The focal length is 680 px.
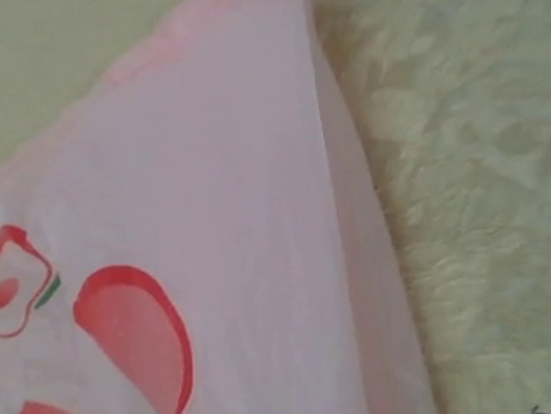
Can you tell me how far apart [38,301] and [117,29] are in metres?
0.108

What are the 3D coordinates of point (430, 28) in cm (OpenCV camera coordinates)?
(3.6, -4.2, 16.4)

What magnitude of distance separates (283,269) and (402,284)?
33 mm

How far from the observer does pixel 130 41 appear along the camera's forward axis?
0.240 metres

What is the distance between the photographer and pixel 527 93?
14.9cm

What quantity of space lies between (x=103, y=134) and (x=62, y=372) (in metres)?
0.090

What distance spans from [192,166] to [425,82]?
0.246 feet

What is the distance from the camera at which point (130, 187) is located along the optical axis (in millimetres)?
224

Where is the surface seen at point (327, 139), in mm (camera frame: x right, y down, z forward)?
(13, -18, 180)

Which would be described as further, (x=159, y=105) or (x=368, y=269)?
(x=159, y=105)

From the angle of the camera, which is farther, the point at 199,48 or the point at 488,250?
the point at 199,48

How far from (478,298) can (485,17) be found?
0.062m

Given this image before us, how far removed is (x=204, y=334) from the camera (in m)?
0.192

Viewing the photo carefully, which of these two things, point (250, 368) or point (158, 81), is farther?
point (158, 81)

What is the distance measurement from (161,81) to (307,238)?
78 mm

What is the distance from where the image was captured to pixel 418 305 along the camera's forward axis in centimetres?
16.2

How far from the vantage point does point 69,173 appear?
24.6 centimetres

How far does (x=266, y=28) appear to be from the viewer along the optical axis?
0.627 feet

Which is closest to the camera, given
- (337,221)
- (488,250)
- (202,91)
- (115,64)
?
(488,250)

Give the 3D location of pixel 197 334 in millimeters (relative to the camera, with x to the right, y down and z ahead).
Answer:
(-23, 37, 194)

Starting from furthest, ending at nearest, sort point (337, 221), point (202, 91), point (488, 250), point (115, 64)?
point (115, 64) → point (202, 91) → point (337, 221) → point (488, 250)

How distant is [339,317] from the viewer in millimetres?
171

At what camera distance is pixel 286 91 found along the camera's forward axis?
18.6 cm
